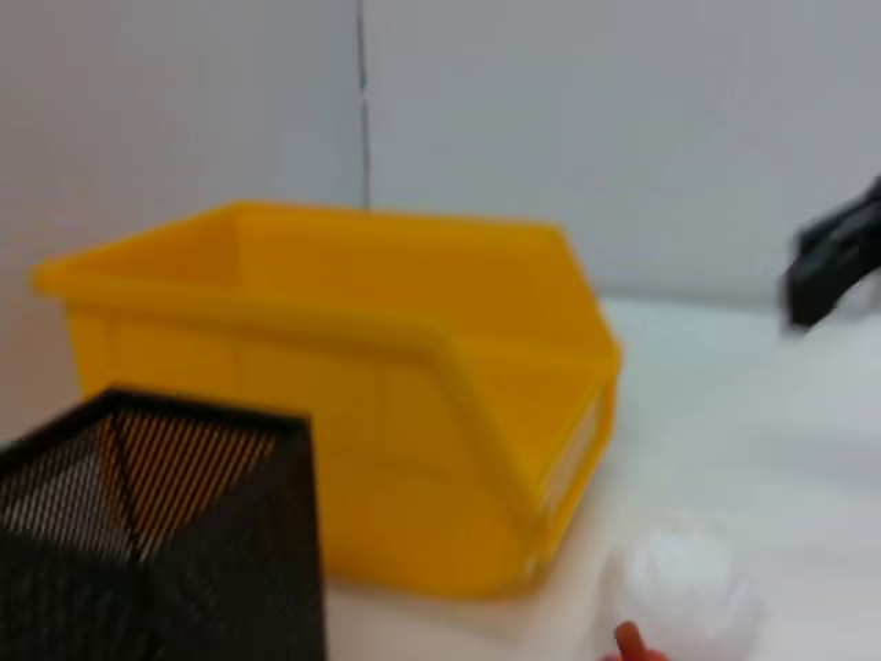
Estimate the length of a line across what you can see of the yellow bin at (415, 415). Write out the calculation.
Physical size ≈ 23.8 cm
Edge pixels: (80, 377), (611, 420)
Apparent size = √((611 - 80)² + (420 - 377)²) = 533 px
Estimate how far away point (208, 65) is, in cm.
52.6
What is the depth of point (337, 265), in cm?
43.8
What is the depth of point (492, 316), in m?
0.413
